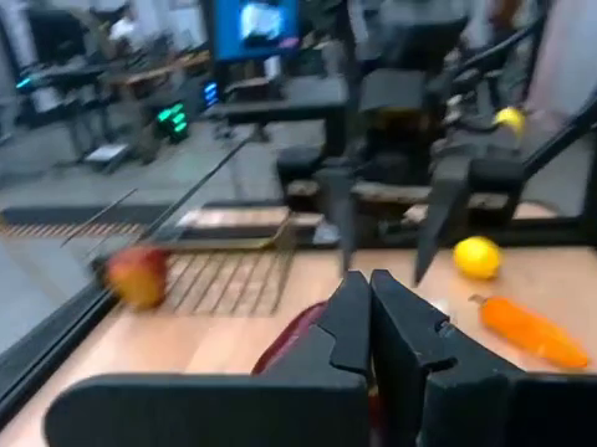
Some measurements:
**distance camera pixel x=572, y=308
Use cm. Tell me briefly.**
48.3 cm or so.

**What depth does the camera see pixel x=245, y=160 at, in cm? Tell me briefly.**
Around 412.2 cm.

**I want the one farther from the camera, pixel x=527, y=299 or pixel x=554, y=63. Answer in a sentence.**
Pixel x=554, y=63 is the farther one.

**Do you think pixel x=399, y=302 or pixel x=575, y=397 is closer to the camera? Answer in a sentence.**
That would be pixel x=575, y=397.

